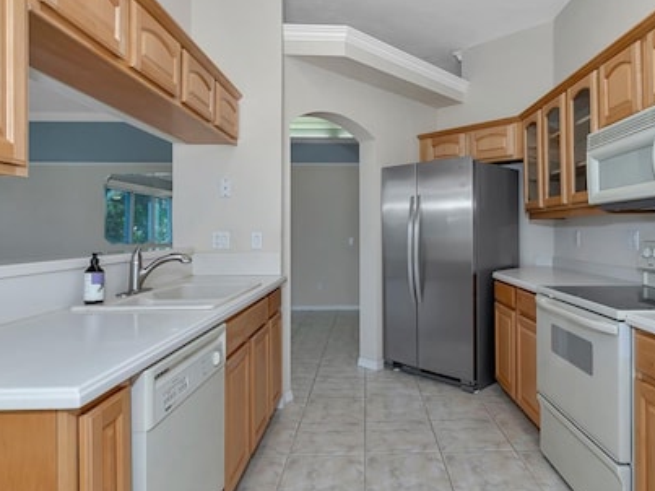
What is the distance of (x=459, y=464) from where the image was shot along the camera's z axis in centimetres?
216

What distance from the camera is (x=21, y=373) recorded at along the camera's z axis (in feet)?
3.25

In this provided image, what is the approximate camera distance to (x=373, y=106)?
12.3 ft

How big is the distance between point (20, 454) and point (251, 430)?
135 cm

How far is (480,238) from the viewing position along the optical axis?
3.14 metres

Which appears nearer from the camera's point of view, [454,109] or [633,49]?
[633,49]

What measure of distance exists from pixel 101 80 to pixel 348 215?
514 centimetres

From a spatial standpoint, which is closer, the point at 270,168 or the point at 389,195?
the point at 270,168

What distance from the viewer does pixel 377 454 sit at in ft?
7.56

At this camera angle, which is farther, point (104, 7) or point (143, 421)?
point (104, 7)

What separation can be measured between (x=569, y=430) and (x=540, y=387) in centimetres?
36

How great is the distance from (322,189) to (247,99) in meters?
3.83

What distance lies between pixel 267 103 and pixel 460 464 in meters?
2.50

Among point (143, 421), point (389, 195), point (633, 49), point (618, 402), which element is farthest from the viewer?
point (389, 195)

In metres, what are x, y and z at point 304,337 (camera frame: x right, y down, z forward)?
(-0.22, 1.07, 5.08)

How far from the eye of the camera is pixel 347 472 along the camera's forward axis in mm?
2155

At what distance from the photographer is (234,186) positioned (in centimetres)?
299

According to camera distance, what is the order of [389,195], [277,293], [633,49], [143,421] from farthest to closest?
[389,195], [277,293], [633,49], [143,421]

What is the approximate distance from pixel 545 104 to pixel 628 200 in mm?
1208

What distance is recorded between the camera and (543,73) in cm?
335

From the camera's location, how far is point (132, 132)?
3548 millimetres

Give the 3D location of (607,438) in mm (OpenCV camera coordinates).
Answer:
(1092, 749, 1539)

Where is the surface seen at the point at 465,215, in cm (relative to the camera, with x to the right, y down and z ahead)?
(107, -23, 316)
